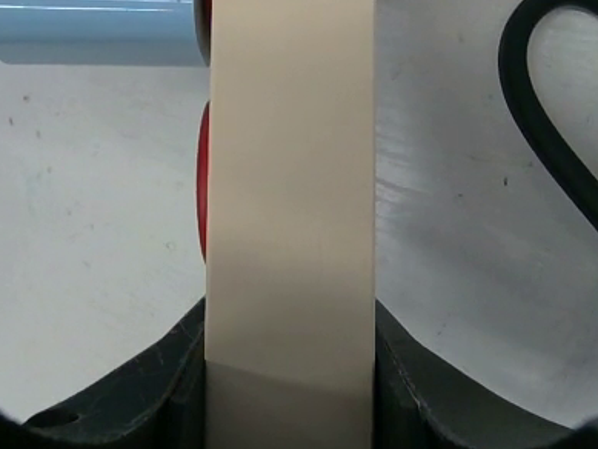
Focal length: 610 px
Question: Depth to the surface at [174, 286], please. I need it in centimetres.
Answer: About 24.0 centimetres.

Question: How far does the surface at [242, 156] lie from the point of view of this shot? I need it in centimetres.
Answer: Around 10.0 centimetres.

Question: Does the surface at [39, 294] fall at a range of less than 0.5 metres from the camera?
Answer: Yes.

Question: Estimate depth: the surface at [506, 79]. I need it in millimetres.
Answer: Roughly 163 millimetres from the viewpoint.

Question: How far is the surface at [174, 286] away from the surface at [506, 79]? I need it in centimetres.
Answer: Estimated: 14.5 centimetres.

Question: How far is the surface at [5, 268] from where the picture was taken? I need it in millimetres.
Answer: It's roughly 291 millimetres from the lens.

